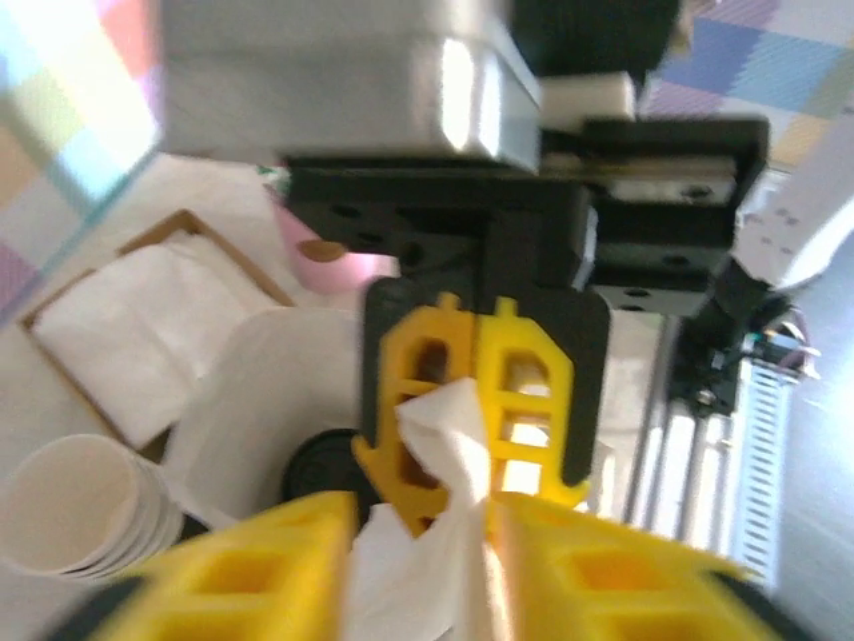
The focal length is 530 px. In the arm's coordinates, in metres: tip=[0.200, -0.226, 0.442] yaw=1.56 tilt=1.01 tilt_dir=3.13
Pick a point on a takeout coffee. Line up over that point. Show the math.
Takeout coffee: pixel (320, 470)
Spot straight below the gripper: (424, 536)
Error right in the picture ≈ -0.074 m
Error up in the picture ≈ 0.091 m
Picture right, in the arm's axes = (cos(yaw), sin(yaw)) = (cos(1.56), sin(1.56)) = (0.011, 1.000)
Picture up, in the arm's axes = (-sin(yaw), cos(yaw)) = (-1.000, 0.011)
Move = error right × picture right + error up × picture up = -0.074 × (0.011, 1.000) + 0.091 × (-1.000, 0.011) = (-0.092, -0.073) m
Target = tip + move = (0.200, -0.226) + (-0.092, -0.073) = (0.108, -0.299) m
Distance to move = √((-0.092)² + (-0.073)²) = 0.117 m
Lined up before moving (within 0.02 m)? 0.117 ≥ 0.02, so no
